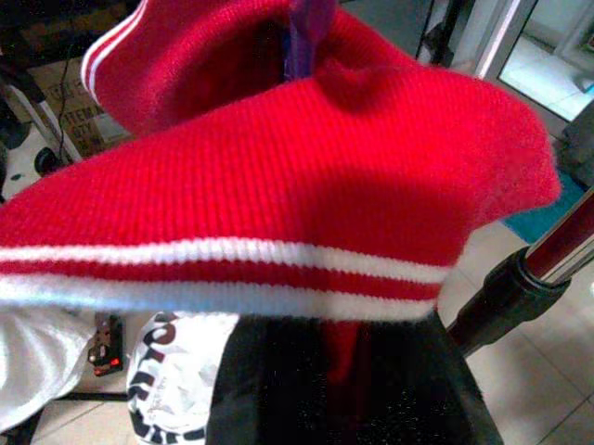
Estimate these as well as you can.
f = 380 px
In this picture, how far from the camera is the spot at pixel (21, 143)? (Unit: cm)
103.5 centimetres.

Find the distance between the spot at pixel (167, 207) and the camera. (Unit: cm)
5.3 centimetres.

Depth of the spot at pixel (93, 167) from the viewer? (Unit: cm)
5.6 centimetres.

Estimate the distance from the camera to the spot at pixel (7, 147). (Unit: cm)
100.0 centimetres.

